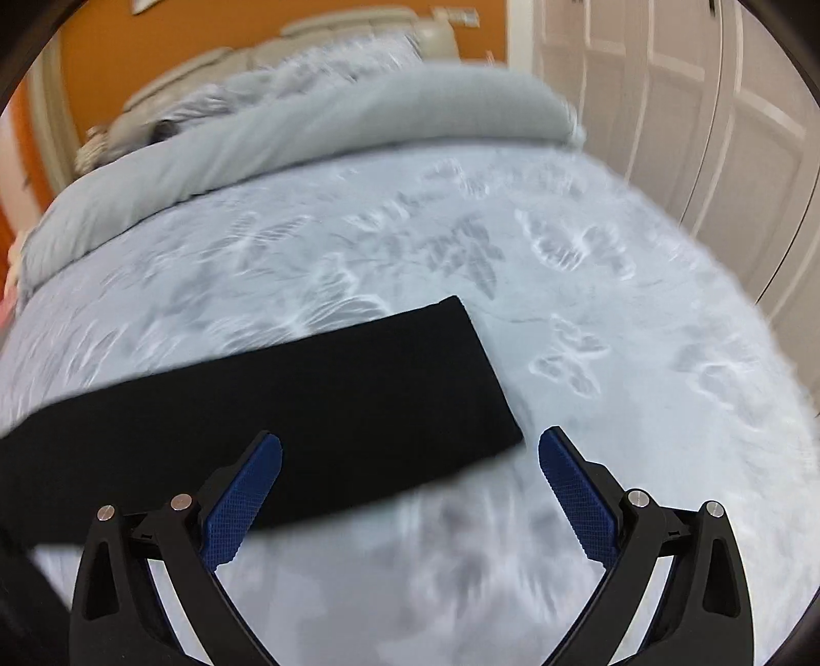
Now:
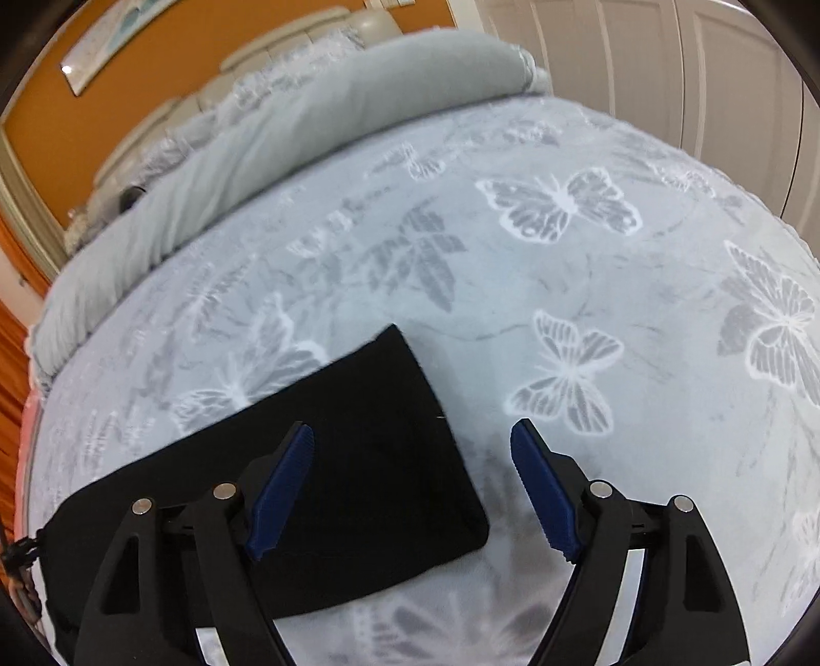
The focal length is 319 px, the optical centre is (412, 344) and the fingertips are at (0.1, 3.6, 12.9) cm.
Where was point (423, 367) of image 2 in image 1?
[476, 331]
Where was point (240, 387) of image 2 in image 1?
[299, 320]
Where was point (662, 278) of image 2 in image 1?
[642, 313]
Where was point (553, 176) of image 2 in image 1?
[575, 223]
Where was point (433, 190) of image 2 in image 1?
[479, 207]
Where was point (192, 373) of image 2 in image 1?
[238, 301]
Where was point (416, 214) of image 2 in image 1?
[466, 223]
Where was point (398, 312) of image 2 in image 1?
[453, 290]
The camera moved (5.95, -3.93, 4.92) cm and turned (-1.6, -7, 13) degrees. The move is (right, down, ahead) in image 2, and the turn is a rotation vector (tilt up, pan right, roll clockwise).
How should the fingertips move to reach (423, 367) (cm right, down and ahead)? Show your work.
Same point in image 1: (476, 331)
Lens distortion: small
With the camera's turn undone = (476, 331) rotated by (1.6, 7, -13) degrees = (512, 303)
Shift in x = 512 - 423 = 89 px
Pixels from centre = 512 - 412 = 100 px
Depth = (focal length * move right - pixels from centre * move ahead) / shift = (319 * 5.95 - 100 * 4.92) / 89 = (1898.05 - 492) / 89 = 1406.05 / 89 = 15.8 cm
Right of the camera = (x - centre x) * depth / focal length = (423 - 412) * 15.8 / 319 = 0.5 cm
Down from the camera = (y - centre y) * depth / focal length = (367 - 344) * 15.8 / 319 = 1.1 cm
Offset = (right, down, depth) - fingertips = (0.5, 1.1, 15.8) - (0.1, 3.6, 12.9) = (0.4, -2.5, 2.9) cm
Between the fingers? no
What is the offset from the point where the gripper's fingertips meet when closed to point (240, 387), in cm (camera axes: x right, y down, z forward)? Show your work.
Same point in image 1: (299, 320)
Lens distortion: too large to triangulate
Estimated depth ≈ 20.3 cm
Right of the camera ≈ -12.3 cm
Down from the camera ≈ 3.1 cm
Offset = (right, down, depth) - fingertips = (-12.3, 3.1, 20.3) - (0.1, 3.6, 12.9) = (-12.4, -0.5, 7.4) cm
Between the fingers? no
